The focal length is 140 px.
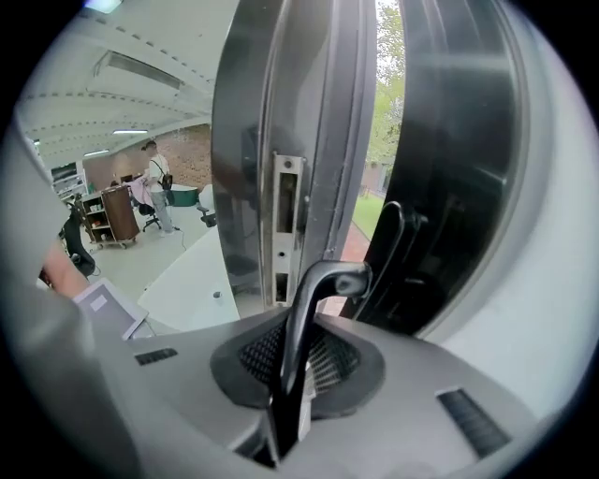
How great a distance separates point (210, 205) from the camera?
7.285 feet
